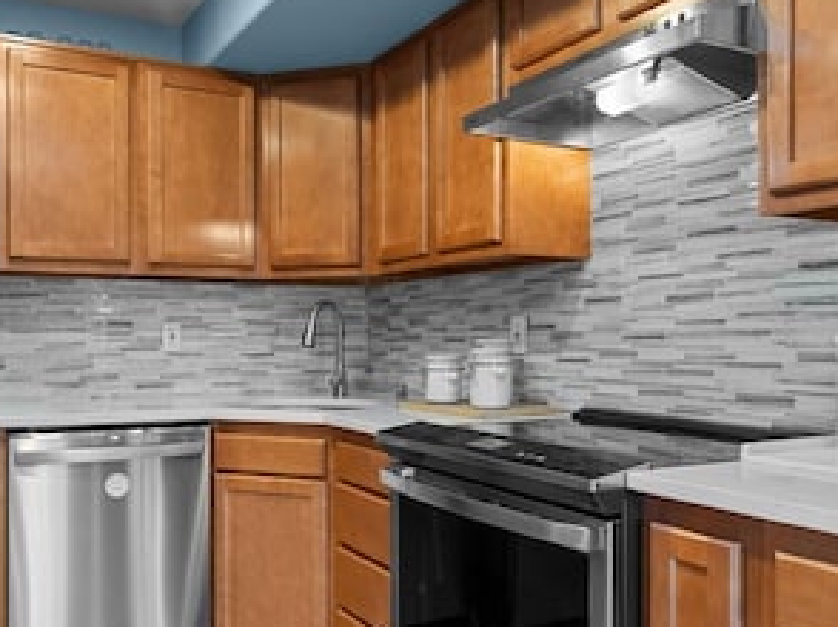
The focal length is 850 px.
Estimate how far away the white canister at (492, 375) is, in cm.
272.7
